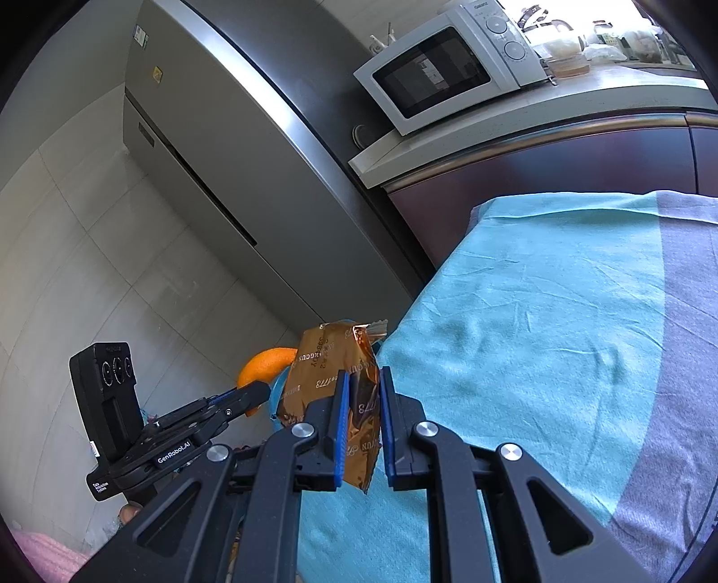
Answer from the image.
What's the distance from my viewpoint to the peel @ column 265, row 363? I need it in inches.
The camera is 8.3 in from the peel @ column 265, row 363.
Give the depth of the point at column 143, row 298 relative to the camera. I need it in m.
1.016 m, roughly.
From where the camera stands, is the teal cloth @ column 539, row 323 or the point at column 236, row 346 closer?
The teal cloth @ column 539, row 323, I think.
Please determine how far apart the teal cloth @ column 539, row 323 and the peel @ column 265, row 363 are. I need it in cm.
They're about 21.3 cm apart.
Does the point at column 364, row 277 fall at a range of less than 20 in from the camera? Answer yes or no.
No.
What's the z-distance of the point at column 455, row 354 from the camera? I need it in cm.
Approximately 20.3 cm.
